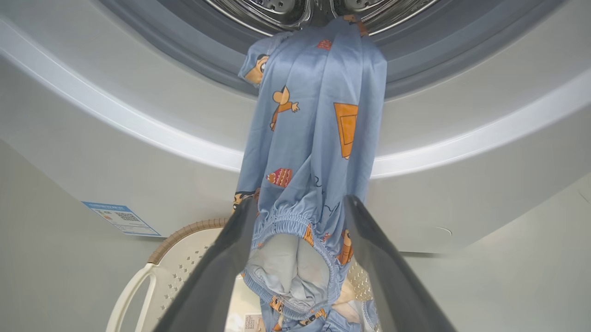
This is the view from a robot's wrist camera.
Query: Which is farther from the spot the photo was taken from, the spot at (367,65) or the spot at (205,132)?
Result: the spot at (205,132)
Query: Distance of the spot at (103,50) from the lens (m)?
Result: roughly 0.16 metres
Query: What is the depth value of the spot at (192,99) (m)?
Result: roughly 0.19 metres
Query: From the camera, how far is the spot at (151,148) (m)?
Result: roughly 0.20 metres
